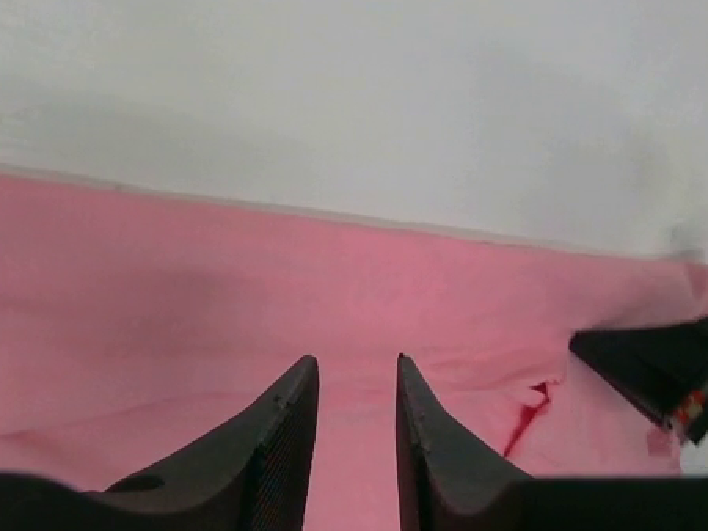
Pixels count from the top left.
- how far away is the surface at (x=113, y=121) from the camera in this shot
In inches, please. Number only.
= 9.3
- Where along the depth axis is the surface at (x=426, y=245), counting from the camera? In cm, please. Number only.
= 33.4
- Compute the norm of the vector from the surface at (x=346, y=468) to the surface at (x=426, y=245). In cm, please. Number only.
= 12.8
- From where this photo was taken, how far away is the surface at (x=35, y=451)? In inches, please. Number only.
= 9.3
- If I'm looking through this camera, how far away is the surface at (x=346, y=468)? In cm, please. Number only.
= 32.8
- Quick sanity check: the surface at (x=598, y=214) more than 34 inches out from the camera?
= no
